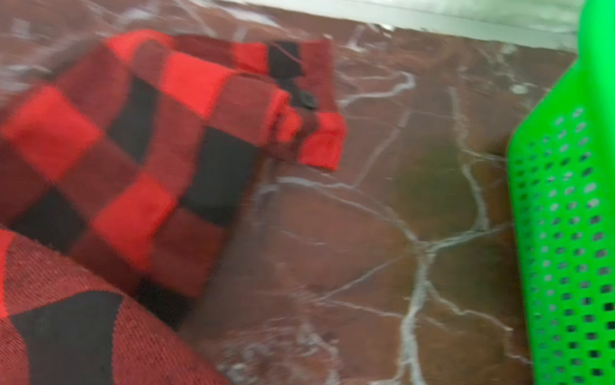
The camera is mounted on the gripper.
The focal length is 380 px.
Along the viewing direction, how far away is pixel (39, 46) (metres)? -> 0.218m
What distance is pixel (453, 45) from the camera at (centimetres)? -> 29.4cm
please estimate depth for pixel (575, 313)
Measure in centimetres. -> 18.8cm
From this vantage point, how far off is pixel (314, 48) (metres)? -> 0.259m
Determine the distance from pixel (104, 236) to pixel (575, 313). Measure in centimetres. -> 23.3cm
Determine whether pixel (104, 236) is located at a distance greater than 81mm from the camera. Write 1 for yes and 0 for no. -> 1
